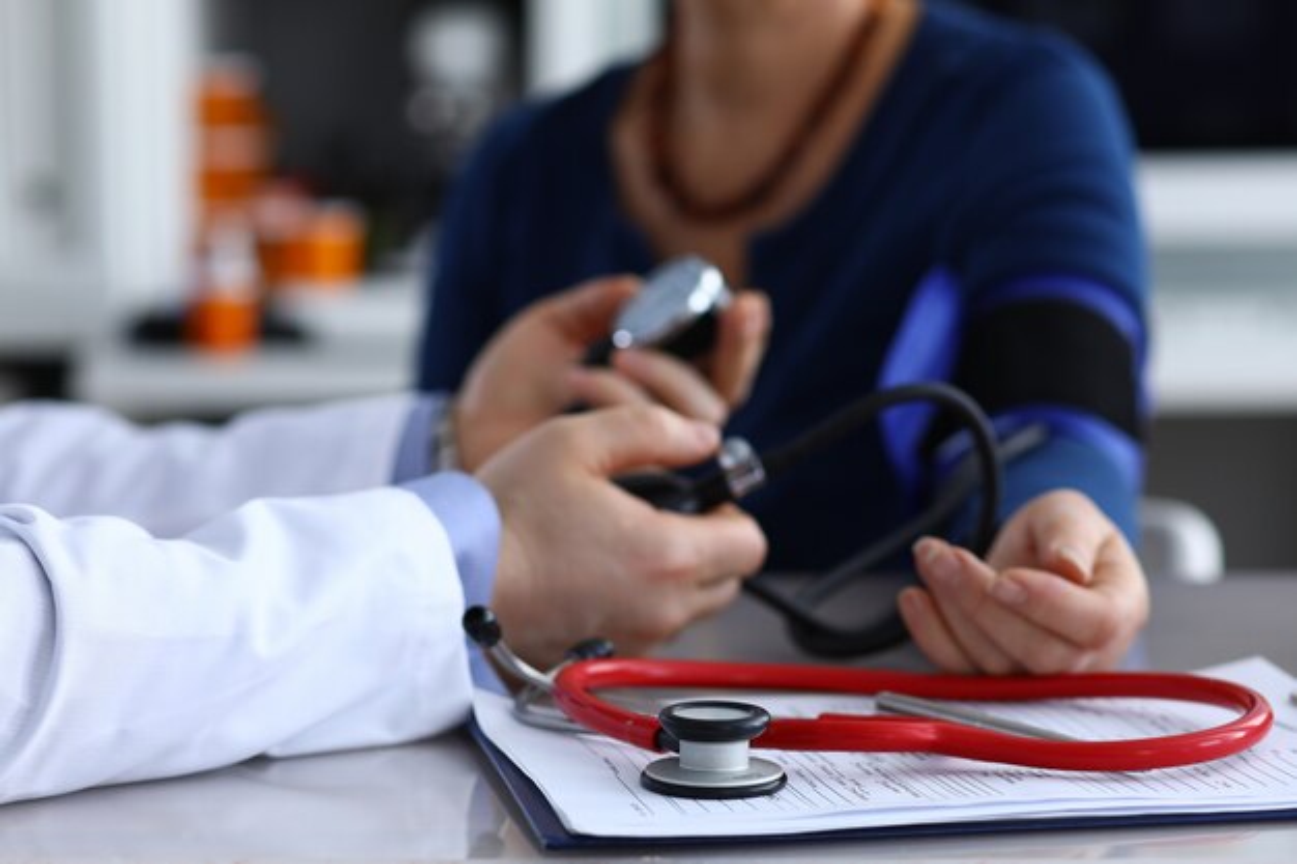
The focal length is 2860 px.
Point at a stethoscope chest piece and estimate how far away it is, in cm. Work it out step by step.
Location: (713, 753)
Endpoints: (649, 763), (782, 769)
Span in pixels = √((782 − 649)² + (769 − 763)²) = 133 px
True span ≈ 4.8 cm
Depth = focal length × true span ÷ span in pixels = 2860 × 4.8 ÷ 133 = 103.2 cm
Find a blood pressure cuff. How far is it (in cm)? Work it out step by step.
Location: (1049, 365)
Endpoints: (960, 355), (1138, 373)
Span in pixels = √((1138 − 960)² + (373 − 355)²) = 179 px
True span ≈ 9.4 cm
Depth = focal length × true span ÷ span in pixels = 2860 × 9.4 ÷ 179 = 150.2 cm
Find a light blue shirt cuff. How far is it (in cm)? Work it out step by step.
Location: (467, 545)
Endpoints: (452, 471), (498, 690)
Span in pixels = √((498 − 452)² + (690 − 471)²) = 224 px
True span ≈ 9.0 cm
Depth = focal length × true span ÷ span in pixels = 2860 × 9.0 ÷ 224 = 114.9 cm
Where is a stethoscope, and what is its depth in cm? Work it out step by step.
Location: (844, 732)
Endpoints: (514, 701), (1266, 726)
Span in pixels = √((1266 − 514)² + (726 − 701)²) = 752 px
True span ≈ 27.6 cm
Depth = focal length × true span ÷ span in pixels = 2860 × 27.6 ÷ 752 = 105.0 cm
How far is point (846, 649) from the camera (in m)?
1.254
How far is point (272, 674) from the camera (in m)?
1.083
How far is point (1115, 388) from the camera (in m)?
1.489
